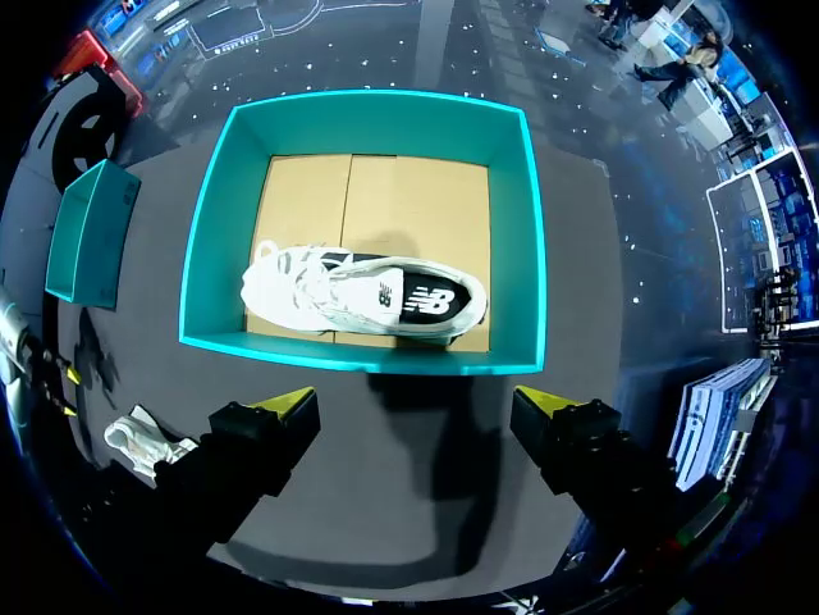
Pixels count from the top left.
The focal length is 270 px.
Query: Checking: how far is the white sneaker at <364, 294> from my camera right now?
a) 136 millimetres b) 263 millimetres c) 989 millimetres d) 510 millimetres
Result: b) 263 millimetres
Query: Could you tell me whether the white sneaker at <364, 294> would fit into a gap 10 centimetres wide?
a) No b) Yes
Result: b) Yes
